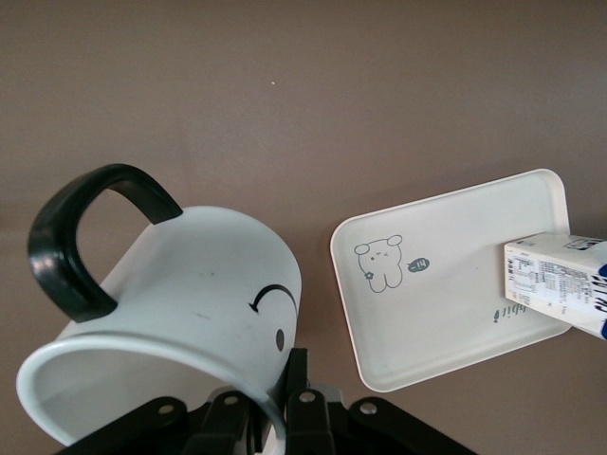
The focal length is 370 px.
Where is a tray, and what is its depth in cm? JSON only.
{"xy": [418, 264], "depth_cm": 44.3}
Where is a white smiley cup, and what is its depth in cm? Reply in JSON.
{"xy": [193, 315], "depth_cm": 11.9}
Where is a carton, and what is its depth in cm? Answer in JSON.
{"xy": [555, 270], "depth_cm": 36.7}
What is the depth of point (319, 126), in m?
0.408
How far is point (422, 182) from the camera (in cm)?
43.4
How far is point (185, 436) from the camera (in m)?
0.107
